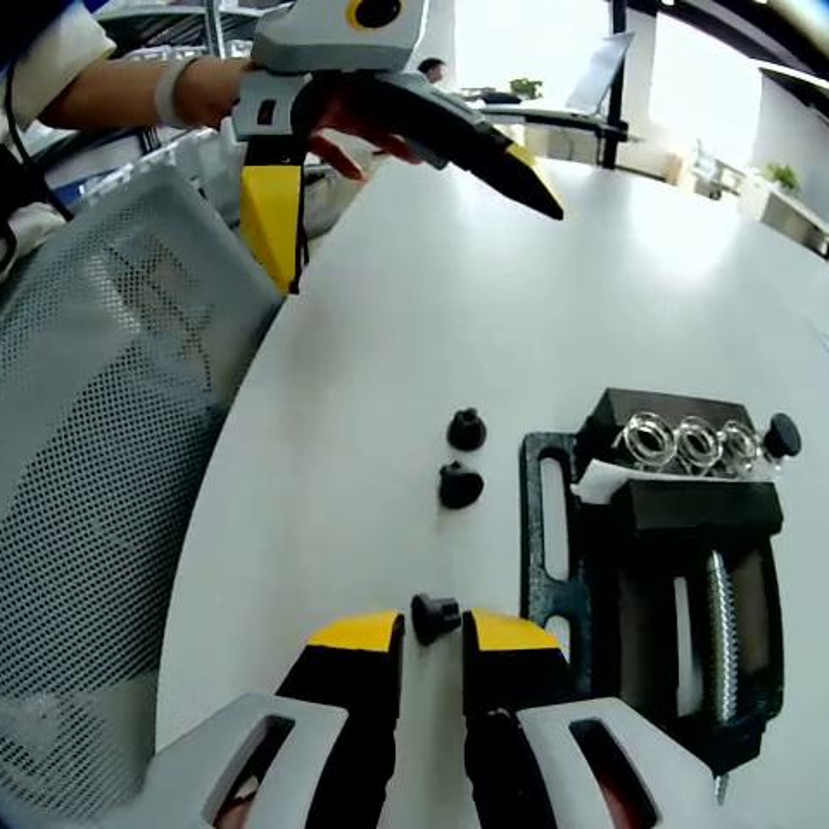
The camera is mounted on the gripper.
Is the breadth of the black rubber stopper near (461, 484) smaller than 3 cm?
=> yes
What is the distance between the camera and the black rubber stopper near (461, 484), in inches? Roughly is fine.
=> 6 in
